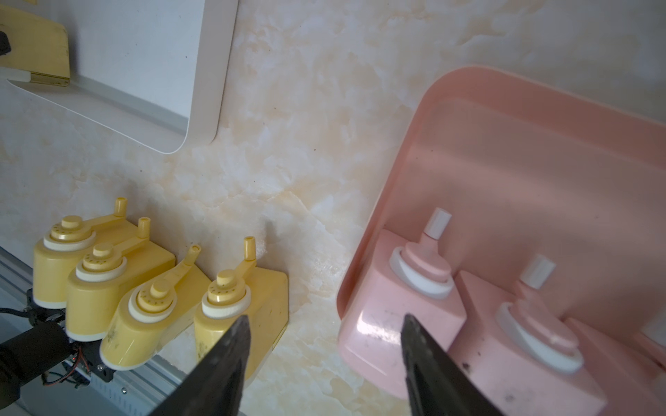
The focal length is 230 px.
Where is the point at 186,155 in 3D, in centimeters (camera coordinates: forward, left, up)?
(24.9, 14.9, 4.3)

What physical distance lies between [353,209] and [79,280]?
250mm

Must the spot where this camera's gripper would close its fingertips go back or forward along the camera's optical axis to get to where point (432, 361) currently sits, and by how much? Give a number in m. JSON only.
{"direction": "back", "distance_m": 0.021}

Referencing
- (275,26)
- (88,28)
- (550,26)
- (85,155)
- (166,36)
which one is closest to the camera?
(550,26)

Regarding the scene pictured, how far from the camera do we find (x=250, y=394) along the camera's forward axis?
0.28 meters

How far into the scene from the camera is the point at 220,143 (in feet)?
0.77

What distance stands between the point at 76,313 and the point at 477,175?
0.35 m

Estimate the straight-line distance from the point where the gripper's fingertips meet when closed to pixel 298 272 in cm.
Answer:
14.0

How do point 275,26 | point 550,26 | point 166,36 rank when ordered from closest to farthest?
point 550,26, point 275,26, point 166,36

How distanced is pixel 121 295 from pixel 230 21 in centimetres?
25.8

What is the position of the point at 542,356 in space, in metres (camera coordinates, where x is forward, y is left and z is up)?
(0.109, -0.102, -0.069)

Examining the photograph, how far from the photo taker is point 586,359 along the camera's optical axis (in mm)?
140

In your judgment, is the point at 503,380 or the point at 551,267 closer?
the point at 503,380

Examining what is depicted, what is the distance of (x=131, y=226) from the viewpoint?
27.7cm

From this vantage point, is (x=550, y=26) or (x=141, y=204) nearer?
(x=550, y=26)

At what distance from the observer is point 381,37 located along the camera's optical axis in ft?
0.58

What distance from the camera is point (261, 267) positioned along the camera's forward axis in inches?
9.59

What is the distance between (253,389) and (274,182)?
0.23 meters

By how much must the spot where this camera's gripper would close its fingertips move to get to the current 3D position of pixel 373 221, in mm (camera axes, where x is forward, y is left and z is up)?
(75, -34, 36)

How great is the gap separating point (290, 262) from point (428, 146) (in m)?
0.16

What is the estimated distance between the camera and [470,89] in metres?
0.15

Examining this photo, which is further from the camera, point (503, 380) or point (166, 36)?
point (166, 36)

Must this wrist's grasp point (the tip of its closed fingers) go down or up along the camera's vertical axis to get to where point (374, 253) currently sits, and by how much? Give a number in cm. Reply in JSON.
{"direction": "up", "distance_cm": 2.0}

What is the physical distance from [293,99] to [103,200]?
29.0 cm

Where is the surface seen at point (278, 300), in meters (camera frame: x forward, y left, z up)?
(0.217, 0.044, -0.088)

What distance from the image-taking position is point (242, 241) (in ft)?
0.80

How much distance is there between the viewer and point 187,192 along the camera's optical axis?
257 mm
